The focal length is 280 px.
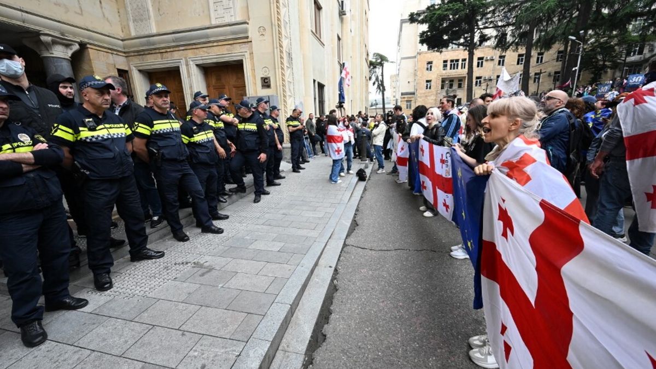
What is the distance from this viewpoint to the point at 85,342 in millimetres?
2207

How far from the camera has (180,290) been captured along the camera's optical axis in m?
2.90

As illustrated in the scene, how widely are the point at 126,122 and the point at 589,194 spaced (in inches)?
265

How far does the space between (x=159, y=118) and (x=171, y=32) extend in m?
8.63

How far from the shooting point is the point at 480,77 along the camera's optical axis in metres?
56.9

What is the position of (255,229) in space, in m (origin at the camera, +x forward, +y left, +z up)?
(4.56, 1.19, -0.73)

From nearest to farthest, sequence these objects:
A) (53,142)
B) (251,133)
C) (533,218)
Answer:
(533,218), (53,142), (251,133)

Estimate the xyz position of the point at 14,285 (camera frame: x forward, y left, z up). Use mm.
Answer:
(2178, 2444, -788)

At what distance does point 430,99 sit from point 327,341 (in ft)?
219

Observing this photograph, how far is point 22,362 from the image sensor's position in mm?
2021

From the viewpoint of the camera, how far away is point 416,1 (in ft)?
205

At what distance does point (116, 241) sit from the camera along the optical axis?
3586mm

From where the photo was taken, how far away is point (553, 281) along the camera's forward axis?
1.19 meters

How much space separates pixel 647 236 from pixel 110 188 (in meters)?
5.79

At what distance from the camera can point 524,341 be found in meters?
1.45

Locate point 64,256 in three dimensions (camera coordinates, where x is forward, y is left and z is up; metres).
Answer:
(2.56, 2.41, -0.66)

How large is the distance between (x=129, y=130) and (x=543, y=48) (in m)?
42.5

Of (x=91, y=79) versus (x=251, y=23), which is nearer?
(x=91, y=79)

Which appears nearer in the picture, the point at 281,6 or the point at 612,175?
the point at 612,175

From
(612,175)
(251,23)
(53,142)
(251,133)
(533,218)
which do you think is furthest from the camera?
(251,23)

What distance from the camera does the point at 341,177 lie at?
8273 millimetres

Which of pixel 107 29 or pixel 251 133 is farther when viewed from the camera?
pixel 107 29

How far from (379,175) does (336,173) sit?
216cm
